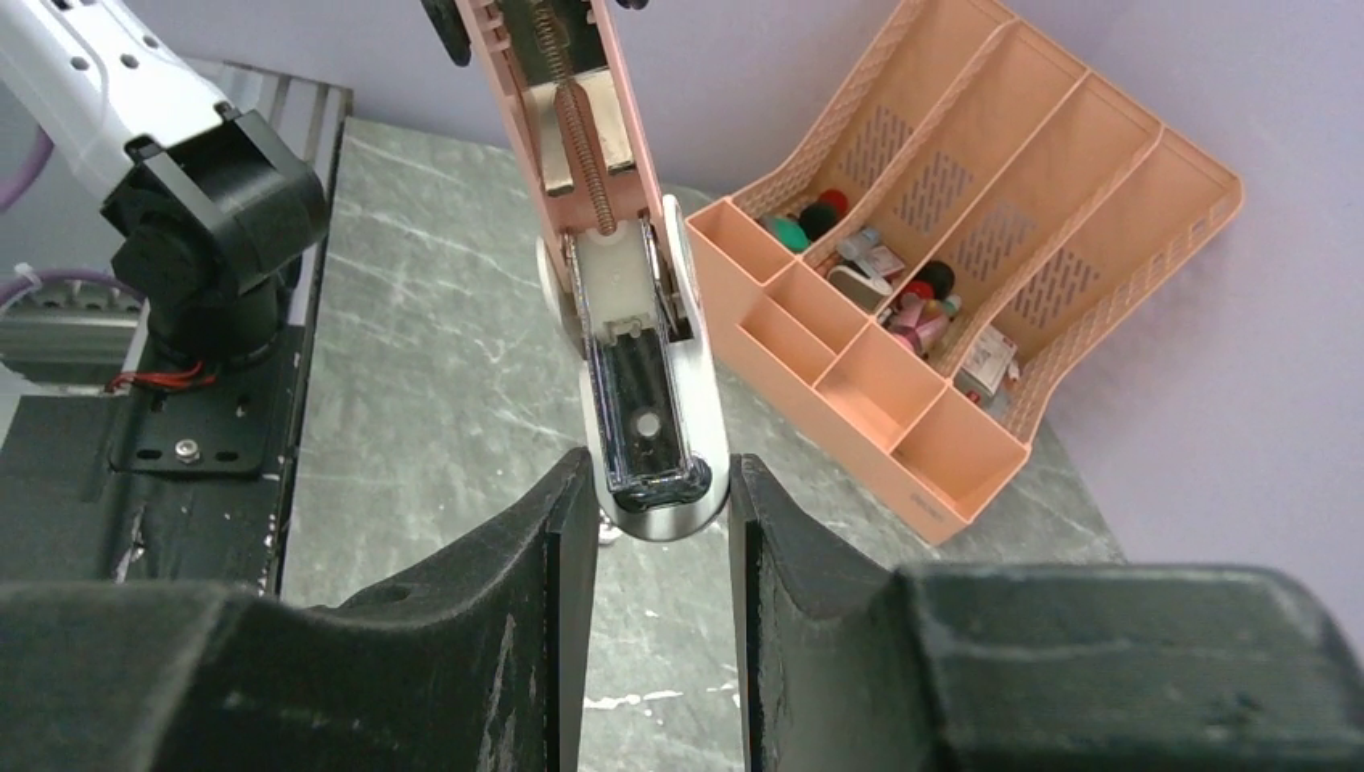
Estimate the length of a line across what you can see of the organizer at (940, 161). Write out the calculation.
Actual size: about 40.9 cm
Opposite edges: (789, 419), (1091, 71)
Size in pixels = sqrt((1091 - 789)^2 + (419 - 71)^2) = 461 px
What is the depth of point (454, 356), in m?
0.50
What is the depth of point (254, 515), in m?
0.38
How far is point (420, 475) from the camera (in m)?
0.43
